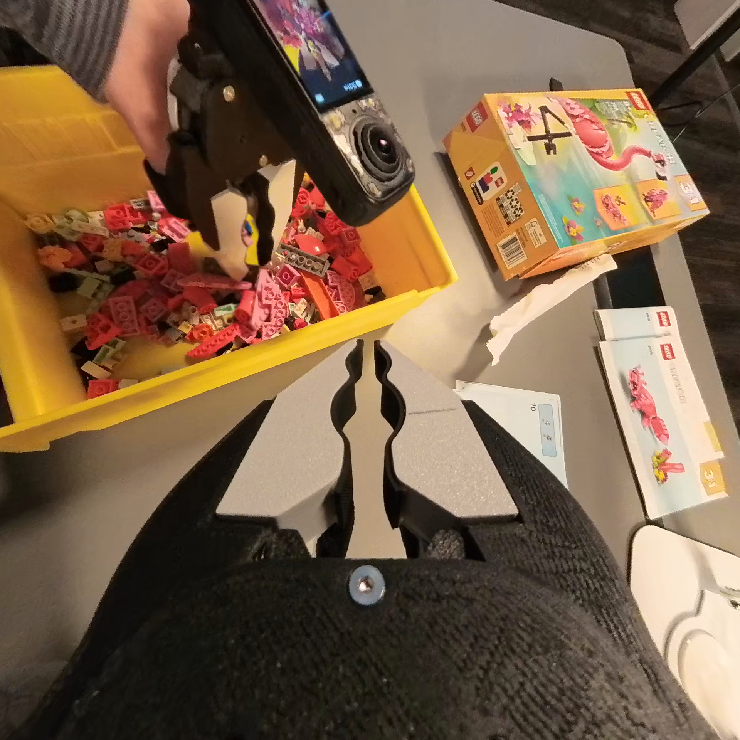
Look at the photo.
Q1. Checking: how far is the spot at (x=567, y=271) from my camera right now? [mm]
A1. 371 mm

Q2. What distance is the spot at (x=276, y=193) from the camera at? [mm]
A2. 213 mm

Q3. How far off is the spot at (x=411, y=91) from whoever took this picture? [mm]
A3. 398 mm

Q4. Along the viewing direction, how far away is the spot at (x=555, y=626)? [mm]
A4. 45 mm

